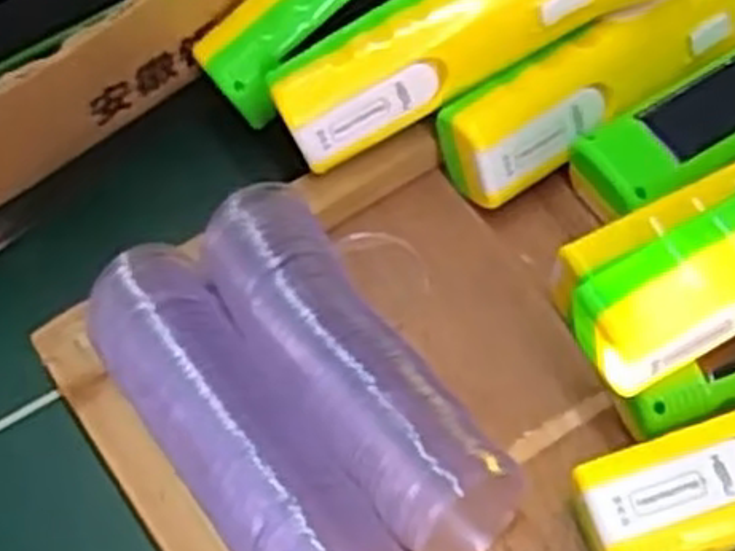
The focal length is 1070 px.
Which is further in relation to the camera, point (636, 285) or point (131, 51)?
point (131, 51)

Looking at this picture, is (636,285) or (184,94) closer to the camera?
(636,285)

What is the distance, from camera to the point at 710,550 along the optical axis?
342 mm

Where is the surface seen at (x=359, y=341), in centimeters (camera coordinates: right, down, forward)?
(-0.3, 2.3, 36.9)

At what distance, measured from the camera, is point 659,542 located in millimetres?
338

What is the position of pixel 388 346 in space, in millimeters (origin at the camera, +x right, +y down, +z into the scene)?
(7, 25, 366)

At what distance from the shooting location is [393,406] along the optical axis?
1.159 feet

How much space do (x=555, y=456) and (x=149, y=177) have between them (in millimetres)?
209

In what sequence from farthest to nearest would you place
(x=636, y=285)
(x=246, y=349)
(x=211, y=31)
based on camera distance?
(x=211, y=31) → (x=246, y=349) → (x=636, y=285)

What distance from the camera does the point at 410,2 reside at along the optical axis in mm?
409

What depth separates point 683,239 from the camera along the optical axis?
34.5 centimetres

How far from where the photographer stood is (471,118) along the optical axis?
0.413 m

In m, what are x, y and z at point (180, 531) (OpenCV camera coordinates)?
(-0.064, 0.088, 0.362)

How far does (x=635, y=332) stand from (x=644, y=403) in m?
0.039

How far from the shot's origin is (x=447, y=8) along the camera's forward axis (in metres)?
0.407

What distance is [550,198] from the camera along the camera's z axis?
17.40 inches

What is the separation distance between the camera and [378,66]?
1.332 feet

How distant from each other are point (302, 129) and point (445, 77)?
0.058 m

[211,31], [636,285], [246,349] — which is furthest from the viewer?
[211,31]

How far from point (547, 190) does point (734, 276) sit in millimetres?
124

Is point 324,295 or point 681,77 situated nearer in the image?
point 324,295

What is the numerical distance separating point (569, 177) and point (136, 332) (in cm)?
18.4

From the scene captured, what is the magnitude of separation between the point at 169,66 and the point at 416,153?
0.103m
